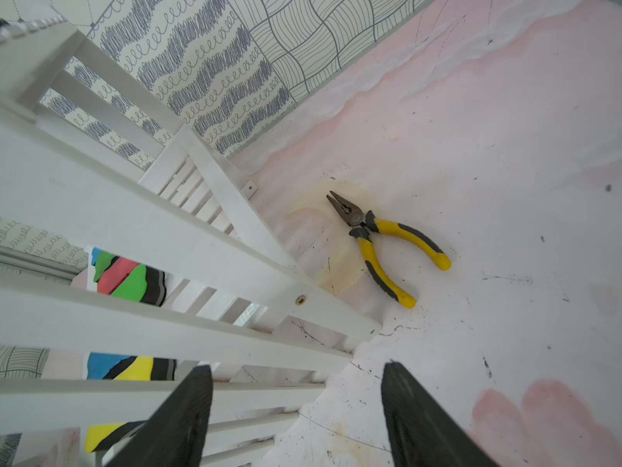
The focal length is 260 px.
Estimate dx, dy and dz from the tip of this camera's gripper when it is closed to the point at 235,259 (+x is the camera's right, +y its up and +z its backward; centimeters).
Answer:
(-2.6, 3.9, -1.2)

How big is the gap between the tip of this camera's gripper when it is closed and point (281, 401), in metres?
0.147

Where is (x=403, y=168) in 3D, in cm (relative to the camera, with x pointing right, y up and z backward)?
(10.6, 7.1, -31.2)

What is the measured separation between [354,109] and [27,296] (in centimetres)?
40.2

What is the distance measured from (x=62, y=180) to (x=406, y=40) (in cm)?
46.6

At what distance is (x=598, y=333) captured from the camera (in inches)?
7.39

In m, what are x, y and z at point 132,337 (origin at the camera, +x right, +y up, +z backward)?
(-0.069, -0.037, -0.096)

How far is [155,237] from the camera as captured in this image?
0.083 meters

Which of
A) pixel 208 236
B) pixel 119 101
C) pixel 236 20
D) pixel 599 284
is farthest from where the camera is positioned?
pixel 119 101

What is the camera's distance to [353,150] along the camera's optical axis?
0.363m

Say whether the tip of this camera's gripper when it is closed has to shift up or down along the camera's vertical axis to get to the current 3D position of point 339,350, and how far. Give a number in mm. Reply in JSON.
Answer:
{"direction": "down", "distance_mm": 51}

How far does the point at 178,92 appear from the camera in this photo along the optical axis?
0.441 metres

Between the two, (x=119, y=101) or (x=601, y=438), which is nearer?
(x=601, y=438)

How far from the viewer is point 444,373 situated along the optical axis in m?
0.219

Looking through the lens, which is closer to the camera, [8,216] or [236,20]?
[8,216]

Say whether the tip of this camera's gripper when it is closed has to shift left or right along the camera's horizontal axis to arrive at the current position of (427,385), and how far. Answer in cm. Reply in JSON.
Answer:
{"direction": "right", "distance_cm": 9.9}

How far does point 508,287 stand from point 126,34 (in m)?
0.553

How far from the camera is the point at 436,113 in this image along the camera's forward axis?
0.319 m

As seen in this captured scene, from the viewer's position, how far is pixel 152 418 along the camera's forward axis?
69 mm

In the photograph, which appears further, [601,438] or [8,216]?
[601,438]

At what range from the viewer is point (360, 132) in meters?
0.370

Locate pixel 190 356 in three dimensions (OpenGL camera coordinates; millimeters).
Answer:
(-58, -55, -122)

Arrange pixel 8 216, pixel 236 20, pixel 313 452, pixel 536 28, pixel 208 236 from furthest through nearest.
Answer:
1. pixel 236 20
2. pixel 536 28
3. pixel 313 452
4. pixel 208 236
5. pixel 8 216

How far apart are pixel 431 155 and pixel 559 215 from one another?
0.121 m

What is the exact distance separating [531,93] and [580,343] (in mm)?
218

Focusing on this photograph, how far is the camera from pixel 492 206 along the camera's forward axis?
250 mm
